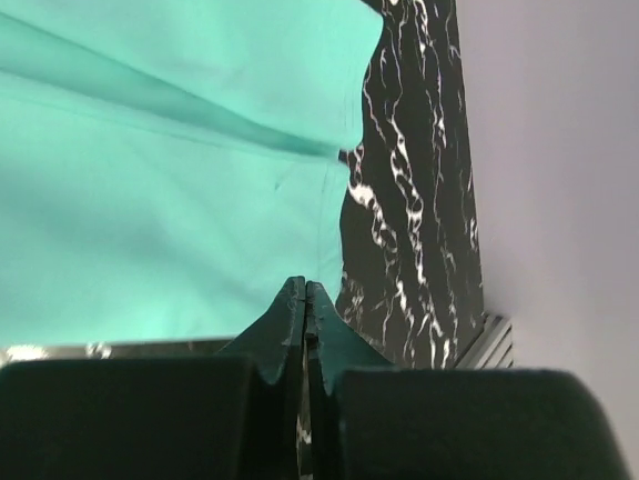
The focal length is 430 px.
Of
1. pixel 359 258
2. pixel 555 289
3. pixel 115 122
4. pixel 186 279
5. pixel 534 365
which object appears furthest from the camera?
pixel 534 365

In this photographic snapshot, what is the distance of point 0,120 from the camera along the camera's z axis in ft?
0.529

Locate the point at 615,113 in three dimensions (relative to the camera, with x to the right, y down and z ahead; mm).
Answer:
(268, -114, 392)

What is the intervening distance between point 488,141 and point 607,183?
122mm

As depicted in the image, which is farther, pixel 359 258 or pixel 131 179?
pixel 359 258

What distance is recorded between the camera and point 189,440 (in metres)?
0.031

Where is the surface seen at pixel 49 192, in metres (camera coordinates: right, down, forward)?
(-0.112, -0.020, 0.176)

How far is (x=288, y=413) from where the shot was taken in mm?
61

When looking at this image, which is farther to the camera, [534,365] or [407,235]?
[534,365]

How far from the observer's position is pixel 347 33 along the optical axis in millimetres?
283

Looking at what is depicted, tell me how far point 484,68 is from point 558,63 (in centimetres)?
6.9

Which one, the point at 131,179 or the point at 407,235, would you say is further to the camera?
the point at 407,235

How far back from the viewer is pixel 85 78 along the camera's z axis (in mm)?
180

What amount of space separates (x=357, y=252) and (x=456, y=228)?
0.522 ft

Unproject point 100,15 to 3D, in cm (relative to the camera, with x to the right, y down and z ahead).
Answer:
(-9.2, -9.5, 17.9)

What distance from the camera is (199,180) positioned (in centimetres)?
22.0

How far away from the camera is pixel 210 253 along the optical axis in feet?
0.752

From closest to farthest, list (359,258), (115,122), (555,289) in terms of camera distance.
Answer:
(115,122) < (359,258) < (555,289)

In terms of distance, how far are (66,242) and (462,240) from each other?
37.4 cm

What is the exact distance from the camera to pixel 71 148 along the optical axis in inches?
7.09

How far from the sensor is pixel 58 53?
17.2cm

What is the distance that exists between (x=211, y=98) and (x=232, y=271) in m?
0.092
